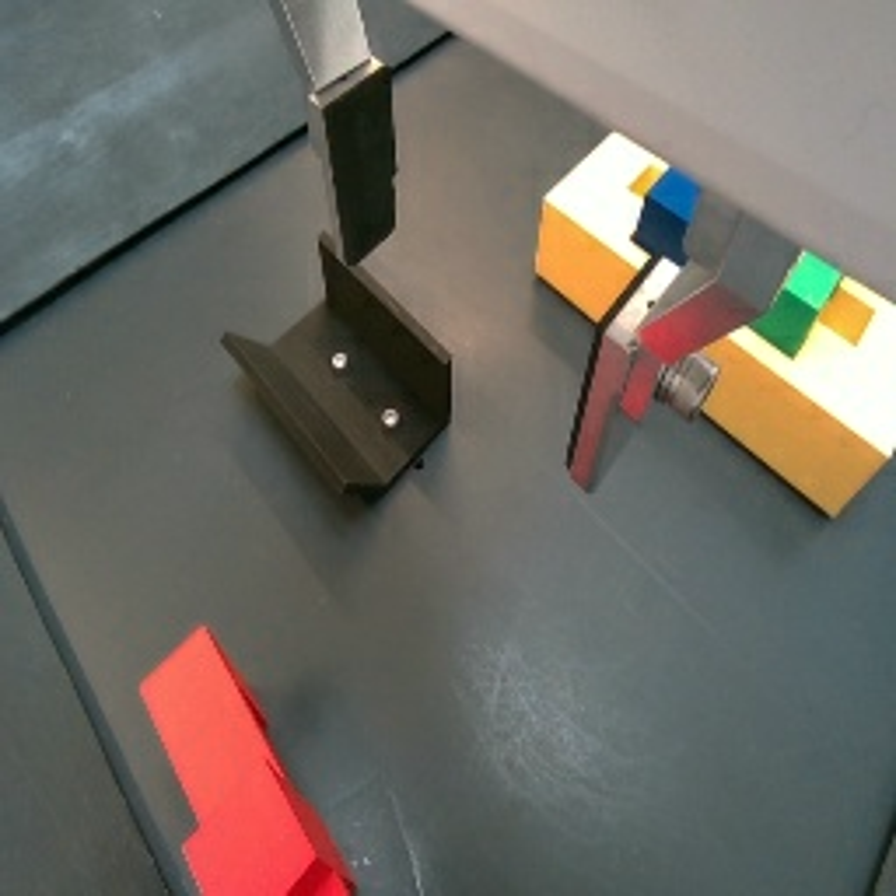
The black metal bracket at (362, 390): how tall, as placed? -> about 46mm
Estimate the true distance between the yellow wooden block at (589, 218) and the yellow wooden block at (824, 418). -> about 165mm
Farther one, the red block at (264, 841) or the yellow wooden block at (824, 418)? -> the yellow wooden block
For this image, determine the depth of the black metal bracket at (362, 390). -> about 362mm
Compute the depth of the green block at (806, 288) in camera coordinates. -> about 298mm
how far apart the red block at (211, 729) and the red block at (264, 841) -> about 58mm
